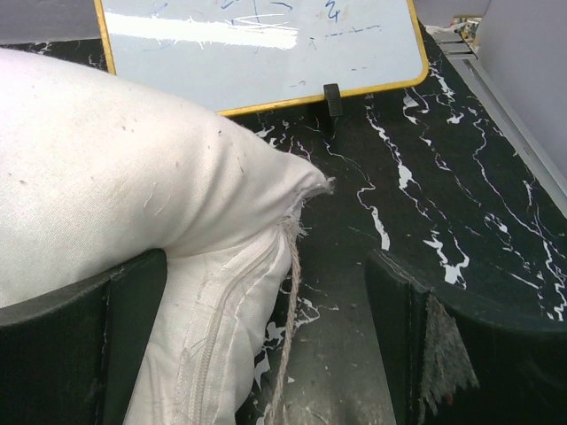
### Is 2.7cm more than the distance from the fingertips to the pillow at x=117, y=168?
No

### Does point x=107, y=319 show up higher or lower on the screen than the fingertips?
Lower

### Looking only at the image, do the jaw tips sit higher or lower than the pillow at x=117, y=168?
Lower

